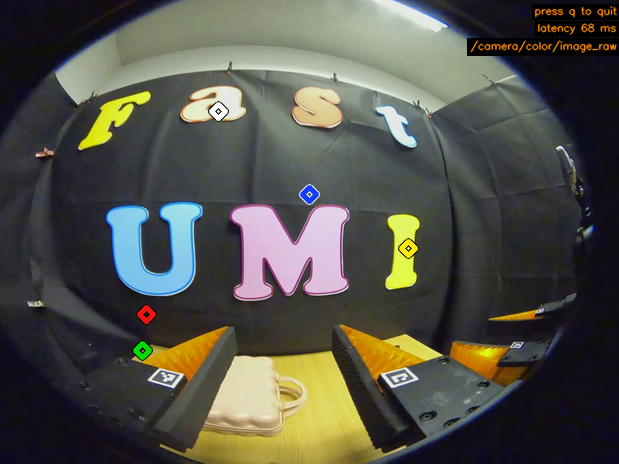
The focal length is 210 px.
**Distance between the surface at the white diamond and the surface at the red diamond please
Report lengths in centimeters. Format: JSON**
{"answer_cm": 89.4}

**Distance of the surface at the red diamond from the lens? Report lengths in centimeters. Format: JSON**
{"answer_cm": 52.2}

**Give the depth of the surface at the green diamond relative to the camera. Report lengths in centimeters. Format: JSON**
{"answer_cm": 51.9}

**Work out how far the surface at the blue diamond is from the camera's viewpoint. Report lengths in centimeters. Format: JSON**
{"answer_cm": 66.1}

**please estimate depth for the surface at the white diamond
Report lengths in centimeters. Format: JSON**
{"answer_cm": 60.5}

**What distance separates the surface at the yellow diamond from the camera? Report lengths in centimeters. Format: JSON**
{"answer_cm": 72.9}

